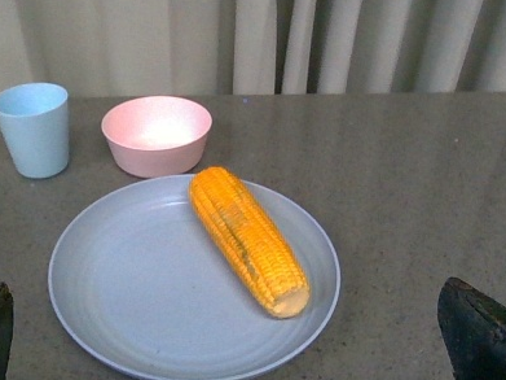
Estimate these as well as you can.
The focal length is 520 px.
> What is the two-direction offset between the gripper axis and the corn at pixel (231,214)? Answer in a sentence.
The in-plane displacement from the gripper axis to the corn at pixel (231,214) amounts to 1.2 inches to the right and 6.5 inches down.
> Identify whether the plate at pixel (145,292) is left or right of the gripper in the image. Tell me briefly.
Left.
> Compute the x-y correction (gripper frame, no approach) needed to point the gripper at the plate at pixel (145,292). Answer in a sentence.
To center the plate at pixel (145,292) on the tool axis, the gripper moves 1.5 inches to the left and 8.4 inches down.
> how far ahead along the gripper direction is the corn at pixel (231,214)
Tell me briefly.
Around 10.8 inches to go.
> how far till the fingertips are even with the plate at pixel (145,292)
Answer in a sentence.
It's 9.2 inches.
